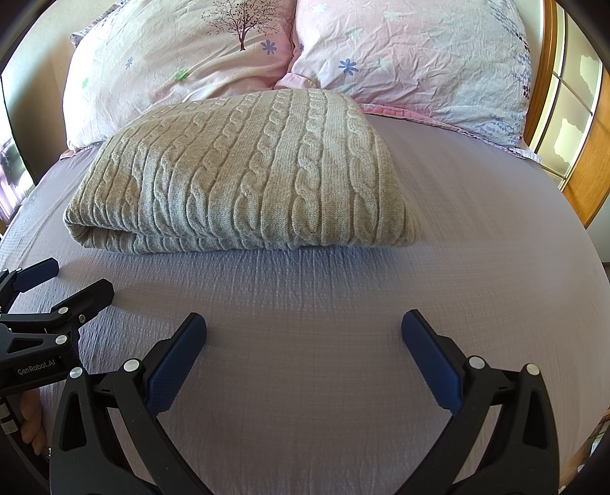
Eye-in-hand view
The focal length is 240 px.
farther from camera: the pillows located at [400, 57] or pixel [407, 413]? -> The pillows located at [400, 57]
farther from camera: pixel [154, 274] or pixel [266, 370]? -> Pixel [154, 274]
farther from camera: pixel [344, 180] or pixel [481, 196]? -> Pixel [481, 196]
farther from camera: pixel [315, 345] or pixel [398, 273]? -> Pixel [398, 273]
